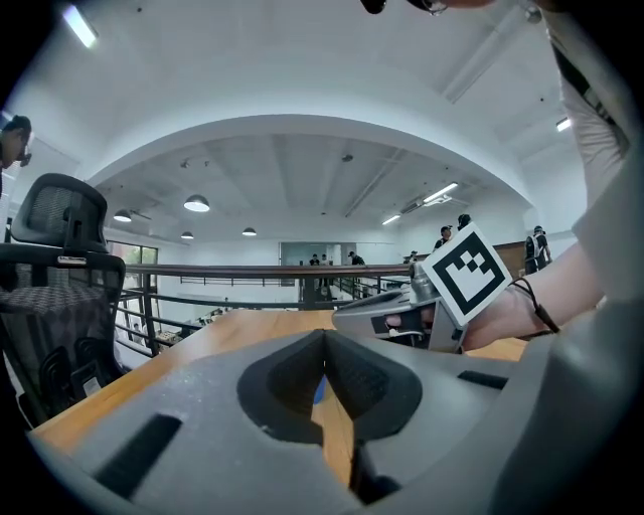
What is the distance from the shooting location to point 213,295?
6.099 meters

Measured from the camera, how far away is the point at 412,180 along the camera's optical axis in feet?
12.198

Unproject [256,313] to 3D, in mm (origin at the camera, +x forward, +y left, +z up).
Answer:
(717, 342, -294)

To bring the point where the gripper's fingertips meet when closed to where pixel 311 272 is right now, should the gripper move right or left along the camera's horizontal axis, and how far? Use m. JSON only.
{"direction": "left", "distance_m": 0.077}

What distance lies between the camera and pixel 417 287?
0.147 meters

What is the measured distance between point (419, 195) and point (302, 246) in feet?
15.842

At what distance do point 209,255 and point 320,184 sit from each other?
217.48 inches

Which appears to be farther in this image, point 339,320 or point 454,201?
point 454,201

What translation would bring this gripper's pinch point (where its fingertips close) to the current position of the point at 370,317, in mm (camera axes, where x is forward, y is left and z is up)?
(41, -43, -12)

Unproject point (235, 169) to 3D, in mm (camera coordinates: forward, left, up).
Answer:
(3405, 2313, 2319)

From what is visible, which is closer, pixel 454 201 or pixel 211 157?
pixel 211 157

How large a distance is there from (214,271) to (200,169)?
13.240 feet

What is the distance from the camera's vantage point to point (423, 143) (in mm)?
1118

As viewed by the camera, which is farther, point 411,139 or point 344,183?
point 344,183

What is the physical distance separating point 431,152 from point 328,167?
2.881 metres

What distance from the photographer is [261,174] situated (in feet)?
12.443

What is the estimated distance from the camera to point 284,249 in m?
6.176

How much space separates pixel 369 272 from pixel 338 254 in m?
5.454

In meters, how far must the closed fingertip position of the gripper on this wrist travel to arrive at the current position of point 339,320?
0.074

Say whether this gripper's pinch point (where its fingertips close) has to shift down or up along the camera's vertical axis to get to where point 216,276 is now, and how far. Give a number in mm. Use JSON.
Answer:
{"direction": "down", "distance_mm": 73}

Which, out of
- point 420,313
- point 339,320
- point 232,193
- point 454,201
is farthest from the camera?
point 232,193

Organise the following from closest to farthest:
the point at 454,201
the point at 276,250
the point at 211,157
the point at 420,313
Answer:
the point at 420,313, the point at 211,157, the point at 454,201, the point at 276,250

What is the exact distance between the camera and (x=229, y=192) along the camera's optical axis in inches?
175.44

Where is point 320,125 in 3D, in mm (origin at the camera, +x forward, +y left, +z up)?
(1044, 19, 1105)

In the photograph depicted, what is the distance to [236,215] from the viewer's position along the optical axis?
231.24 inches

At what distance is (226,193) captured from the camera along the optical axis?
4.476 meters

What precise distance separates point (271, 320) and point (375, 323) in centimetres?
60.3
